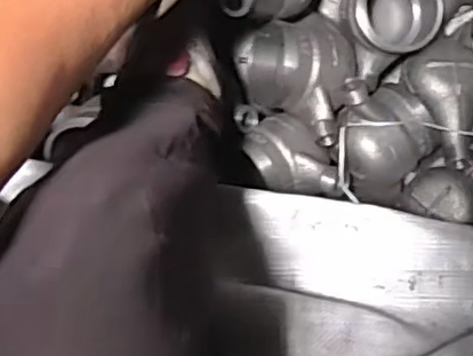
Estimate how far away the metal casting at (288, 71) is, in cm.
62.4
